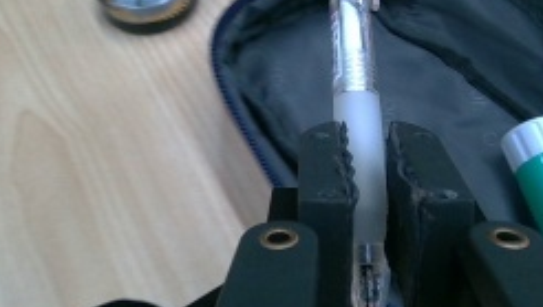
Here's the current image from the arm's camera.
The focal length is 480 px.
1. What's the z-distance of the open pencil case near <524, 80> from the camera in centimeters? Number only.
19.3
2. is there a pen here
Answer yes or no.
yes
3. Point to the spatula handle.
not in view
